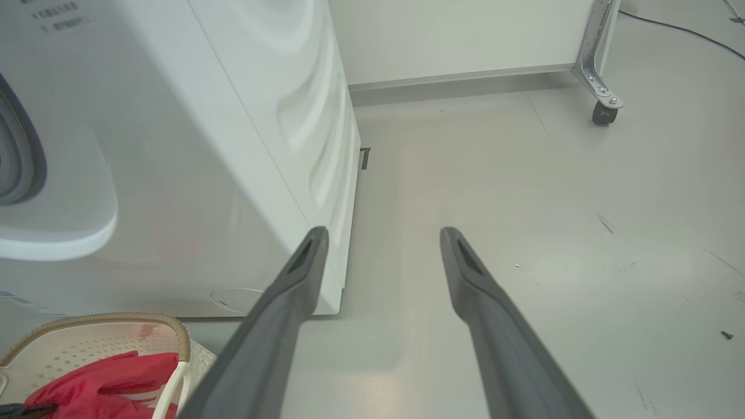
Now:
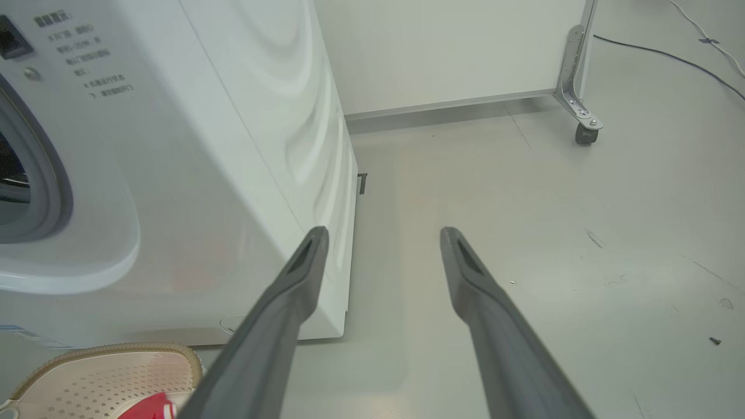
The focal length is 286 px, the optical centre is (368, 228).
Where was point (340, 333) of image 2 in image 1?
[336, 310]
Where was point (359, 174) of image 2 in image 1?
[362, 149]
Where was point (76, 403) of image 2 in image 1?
[67, 371]
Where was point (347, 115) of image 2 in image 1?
[351, 85]
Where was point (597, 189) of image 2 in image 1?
[612, 172]
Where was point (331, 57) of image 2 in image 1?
[336, 19]
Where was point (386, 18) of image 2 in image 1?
out of view
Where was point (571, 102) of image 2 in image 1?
[591, 79]
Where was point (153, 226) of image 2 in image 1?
[129, 189]
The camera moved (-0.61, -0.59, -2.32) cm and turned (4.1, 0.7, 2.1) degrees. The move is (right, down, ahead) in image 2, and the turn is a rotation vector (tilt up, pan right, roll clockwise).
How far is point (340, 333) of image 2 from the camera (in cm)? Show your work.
Same point in image 1: (336, 310)
Lens distortion: small
With the camera's turn undone = (336, 310) rotated by (-4.1, -0.7, -2.1) degrees = (335, 334)
Disparity in x = 335 - 340 = -5 px, too small to triangulate
Estimated depth: about 43.6 cm
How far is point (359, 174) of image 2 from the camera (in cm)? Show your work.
Same point in image 1: (362, 149)
Lens distortion: small
With the camera's turn undone = (362, 149) rotated by (-4.1, -0.7, -2.1) degrees = (356, 171)
Disparity in x = 356 - 359 = -3 px, too small to triangulate
Estimated depth: about 79.4 cm
